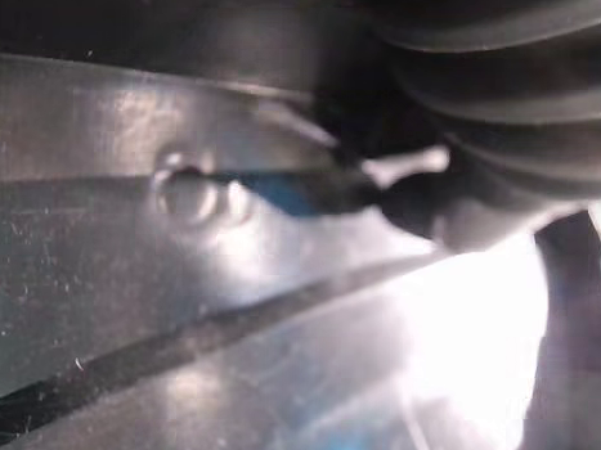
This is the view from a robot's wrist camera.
<question>Is pixel x=107, y=219 in excess of 100 mm from the lens?</question>
<answer>no</answer>
<question>From this vantage point, how far off is pixel x=573, y=149, in mm?</question>
<answer>Somewhere near 74 mm.</answer>
<question>Does pixel x=189, y=369 lie beyond 56 mm of the camera?</question>
<answer>yes</answer>
<question>Tell me how far into the scene pixel x=108, y=219 sits, measured from the camera. I need it in mm.</question>
<answer>About 87 mm.</answer>
<question>How far back from the lens is pixel x=116, y=238, in mm?</question>
<answer>87 mm, roughly.</answer>
